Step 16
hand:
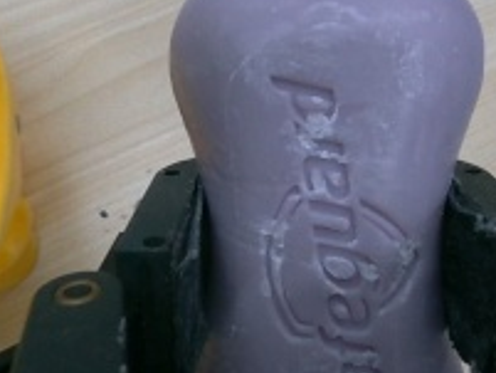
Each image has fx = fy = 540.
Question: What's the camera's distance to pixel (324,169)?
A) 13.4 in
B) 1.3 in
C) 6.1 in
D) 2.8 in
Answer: D

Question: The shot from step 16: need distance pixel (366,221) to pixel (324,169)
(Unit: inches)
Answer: 0.4 in.

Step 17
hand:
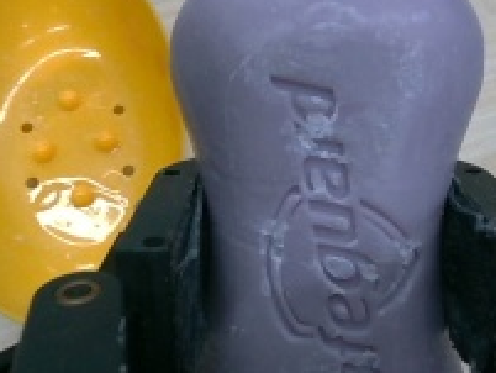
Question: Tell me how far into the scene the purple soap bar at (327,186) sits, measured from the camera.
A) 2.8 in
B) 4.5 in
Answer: A

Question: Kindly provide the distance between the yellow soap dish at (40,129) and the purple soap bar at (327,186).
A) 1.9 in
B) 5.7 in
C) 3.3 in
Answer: B

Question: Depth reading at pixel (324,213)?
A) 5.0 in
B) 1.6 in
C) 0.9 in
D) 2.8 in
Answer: D

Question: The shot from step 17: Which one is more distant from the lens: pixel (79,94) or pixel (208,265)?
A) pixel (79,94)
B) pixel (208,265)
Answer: A

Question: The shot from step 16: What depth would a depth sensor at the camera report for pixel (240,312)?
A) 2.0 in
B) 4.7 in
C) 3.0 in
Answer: C

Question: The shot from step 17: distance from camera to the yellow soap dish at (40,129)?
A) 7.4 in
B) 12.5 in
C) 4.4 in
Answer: A

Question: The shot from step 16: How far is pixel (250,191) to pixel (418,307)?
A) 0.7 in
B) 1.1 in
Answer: B

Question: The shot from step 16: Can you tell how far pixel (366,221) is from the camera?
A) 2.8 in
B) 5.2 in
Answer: A

